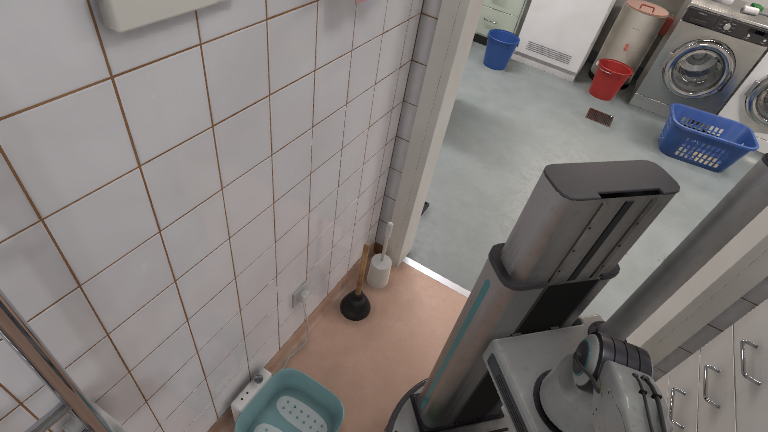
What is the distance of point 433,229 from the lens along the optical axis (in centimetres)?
234.5

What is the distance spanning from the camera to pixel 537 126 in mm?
3279

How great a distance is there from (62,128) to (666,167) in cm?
356.3

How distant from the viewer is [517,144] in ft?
10.047

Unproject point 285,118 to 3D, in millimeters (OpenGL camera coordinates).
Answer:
(-223, 220, -987)

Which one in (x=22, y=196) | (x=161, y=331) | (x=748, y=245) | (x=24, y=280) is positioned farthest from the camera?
(x=748, y=245)

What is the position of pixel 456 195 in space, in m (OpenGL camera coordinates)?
(0.427, 0.121, -2.573)

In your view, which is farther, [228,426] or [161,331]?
[228,426]

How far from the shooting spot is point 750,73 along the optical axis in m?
3.242

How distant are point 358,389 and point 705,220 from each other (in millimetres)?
1309

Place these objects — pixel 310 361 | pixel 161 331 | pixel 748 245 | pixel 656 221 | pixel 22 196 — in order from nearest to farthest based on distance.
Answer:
pixel 22 196, pixel 161 331, pixel 748 245, pixel 310 361, pixel 656 221

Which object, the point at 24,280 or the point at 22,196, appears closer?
the point at 22,196

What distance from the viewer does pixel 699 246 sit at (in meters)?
0.758

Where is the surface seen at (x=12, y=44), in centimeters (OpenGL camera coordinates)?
(-40.4, 18.7, -47.5)

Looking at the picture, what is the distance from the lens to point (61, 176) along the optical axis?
1.944ft

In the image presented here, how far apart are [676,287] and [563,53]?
11.524ft

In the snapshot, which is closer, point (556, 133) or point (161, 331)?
point (161, 331)

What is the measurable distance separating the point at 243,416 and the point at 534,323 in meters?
1.020

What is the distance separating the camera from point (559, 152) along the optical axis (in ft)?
10.074

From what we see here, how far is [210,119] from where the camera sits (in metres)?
0.786

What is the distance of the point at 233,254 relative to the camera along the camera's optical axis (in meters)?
1.061

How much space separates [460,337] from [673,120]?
2.940 meters

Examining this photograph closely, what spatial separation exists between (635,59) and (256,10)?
156.03 inches
